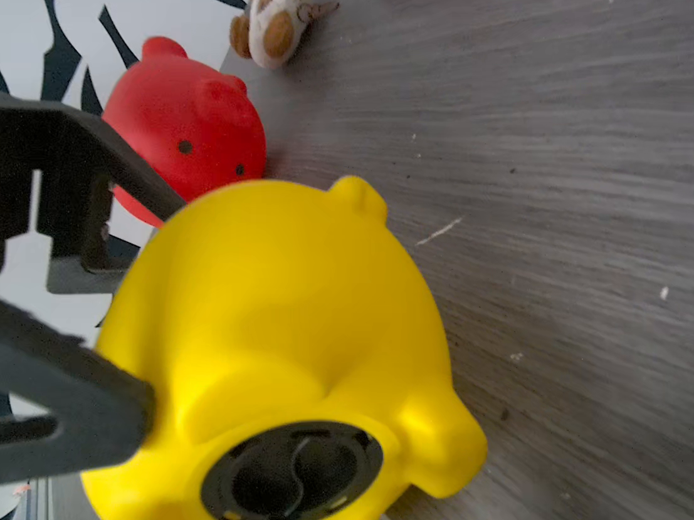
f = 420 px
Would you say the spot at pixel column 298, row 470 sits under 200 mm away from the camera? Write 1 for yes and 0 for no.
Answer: 1
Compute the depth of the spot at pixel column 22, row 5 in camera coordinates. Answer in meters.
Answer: 0.484 m
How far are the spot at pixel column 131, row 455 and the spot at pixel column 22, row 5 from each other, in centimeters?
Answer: 57.2 cm
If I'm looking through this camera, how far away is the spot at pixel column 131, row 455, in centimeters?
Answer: 7.8 cm
